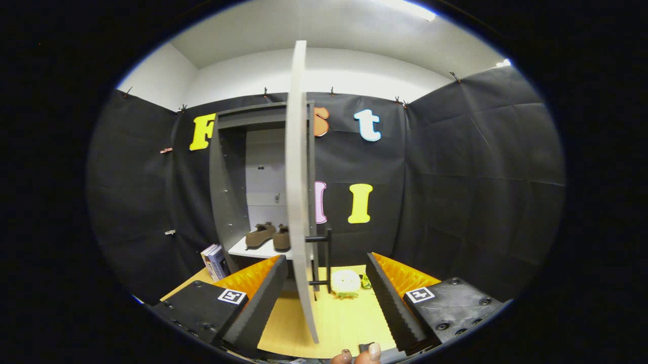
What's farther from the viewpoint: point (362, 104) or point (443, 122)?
Point (362, 104) is farther.
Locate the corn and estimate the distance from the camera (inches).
No corn in view, so I can't say.
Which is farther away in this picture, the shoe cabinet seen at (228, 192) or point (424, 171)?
Point (424, 171) is further.
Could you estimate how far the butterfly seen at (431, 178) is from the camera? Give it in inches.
I can't see the butterfly here.
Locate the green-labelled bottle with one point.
I can't tell, because I don't see any green-labelled bottle.
